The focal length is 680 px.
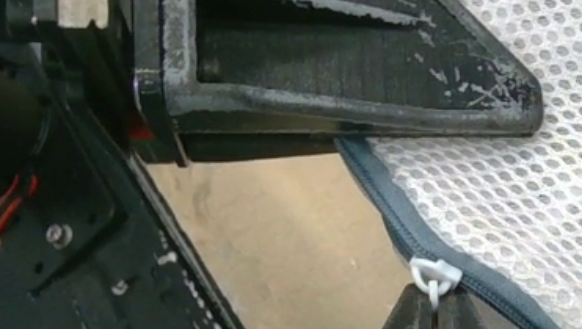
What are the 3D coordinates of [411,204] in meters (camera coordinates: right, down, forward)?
(0.025, 0.008, 0.142)

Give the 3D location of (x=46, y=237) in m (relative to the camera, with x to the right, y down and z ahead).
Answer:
(-0.133, 0.042, 0.417)

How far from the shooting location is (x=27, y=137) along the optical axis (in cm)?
43.5

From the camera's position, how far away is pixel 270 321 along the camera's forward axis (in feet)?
1.102

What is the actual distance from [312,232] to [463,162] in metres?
0.203

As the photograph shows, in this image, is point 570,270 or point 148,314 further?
point 148,314

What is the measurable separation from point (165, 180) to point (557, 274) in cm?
29.9

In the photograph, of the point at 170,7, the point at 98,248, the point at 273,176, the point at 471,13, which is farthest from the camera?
the point at 98,248

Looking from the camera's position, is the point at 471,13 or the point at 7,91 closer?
the point at 471,13

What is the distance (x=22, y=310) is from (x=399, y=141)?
1.058 ft

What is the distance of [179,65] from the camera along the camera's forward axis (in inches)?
4.91

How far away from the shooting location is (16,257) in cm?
42.2

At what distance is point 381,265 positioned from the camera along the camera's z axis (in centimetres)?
31.7

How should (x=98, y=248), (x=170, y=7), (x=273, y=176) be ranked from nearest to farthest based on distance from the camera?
(x=170, y=7) < (x=273, y=176) < (x=98, y=248)

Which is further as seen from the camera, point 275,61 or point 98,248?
point 98,248

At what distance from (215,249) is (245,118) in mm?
244

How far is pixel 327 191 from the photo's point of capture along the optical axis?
34.9 centimetres

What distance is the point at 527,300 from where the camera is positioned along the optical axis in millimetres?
133

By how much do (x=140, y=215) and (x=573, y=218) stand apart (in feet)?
0.974

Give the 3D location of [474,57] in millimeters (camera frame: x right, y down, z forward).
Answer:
(40, -24, 146)

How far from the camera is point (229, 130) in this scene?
0.143 meters

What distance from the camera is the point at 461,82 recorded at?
0.145 meters

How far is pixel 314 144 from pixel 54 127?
1.053 ft
